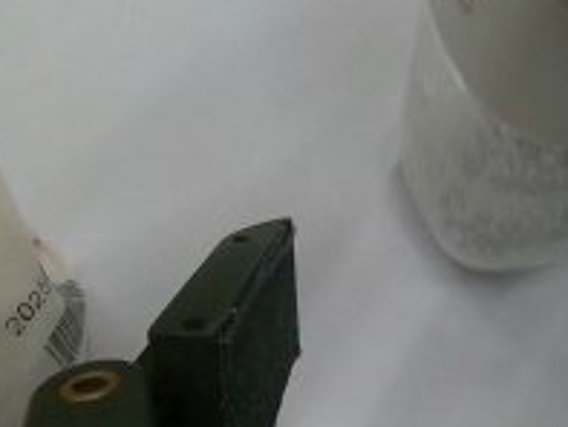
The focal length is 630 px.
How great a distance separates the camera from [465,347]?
190 mm

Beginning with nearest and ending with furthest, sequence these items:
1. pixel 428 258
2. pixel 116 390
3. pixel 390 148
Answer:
pixel 116 390 < pixel 428 258 < pixel 390 148

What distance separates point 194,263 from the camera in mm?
207

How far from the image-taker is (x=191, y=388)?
75 millimetres

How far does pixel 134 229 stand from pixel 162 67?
0.069 meters

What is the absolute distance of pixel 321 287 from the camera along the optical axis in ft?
0.664

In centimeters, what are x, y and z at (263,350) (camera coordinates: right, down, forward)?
(-0.3, 1.9, 8.7)

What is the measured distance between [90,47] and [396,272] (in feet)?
0.468

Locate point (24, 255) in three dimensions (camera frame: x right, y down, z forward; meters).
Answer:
(-0.049, 0.008, 0.132)

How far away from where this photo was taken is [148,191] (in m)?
0.222

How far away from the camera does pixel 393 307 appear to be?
0.198 metres

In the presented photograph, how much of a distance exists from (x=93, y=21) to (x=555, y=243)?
191 millimetres

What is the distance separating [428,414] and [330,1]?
17.5 cm

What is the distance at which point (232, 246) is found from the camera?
9.9 cm

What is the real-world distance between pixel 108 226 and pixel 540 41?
0.147 m

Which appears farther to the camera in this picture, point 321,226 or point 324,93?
point 324,93

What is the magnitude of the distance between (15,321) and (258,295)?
0.063 metres

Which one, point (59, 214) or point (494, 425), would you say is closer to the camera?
point (494, 425)

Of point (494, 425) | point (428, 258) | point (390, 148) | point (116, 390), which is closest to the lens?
point (116, 390)

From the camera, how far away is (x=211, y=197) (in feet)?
0.723

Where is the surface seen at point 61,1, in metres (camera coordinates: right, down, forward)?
(-0.083, -0.081, 0.267)

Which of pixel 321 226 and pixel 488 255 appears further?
pixel 321 226

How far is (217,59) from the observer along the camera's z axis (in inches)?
9.95
